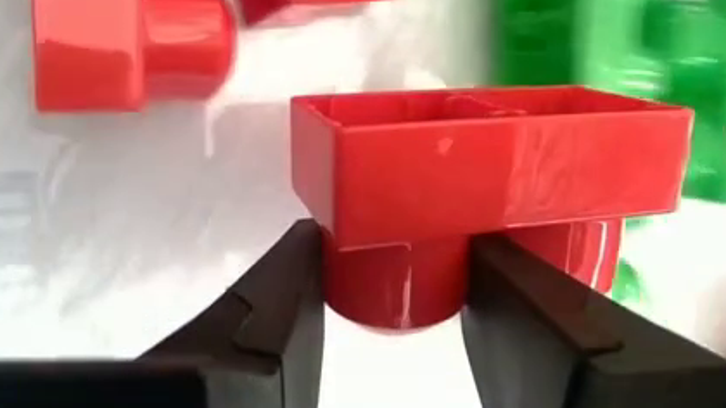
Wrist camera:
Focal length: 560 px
**Is it the surface at (452,386) or the surface at (569,334) that's farther from the camera?**
Comparing how far the surface at (452,386) and the surface at (569,334) are from the camera, the farther is the surface at (452,386).

**Which is further into the scene, the surface at (249,123) or the surface at (412,280)?**
Between the surface at (249,123) and the surface at (412,280), the greater distance from the camera belongs to the surface at (249,123).

**how much behind the surface at (452,154) is the surface at (322,70)**
From the camera, the surface at (322,70) is more distant than the surface at (452,154) by 2.6 inches.

**Camera distance of the surface at (438,393)?**
The surface at (438,393) appears at a camera distance of 6.9 inches.

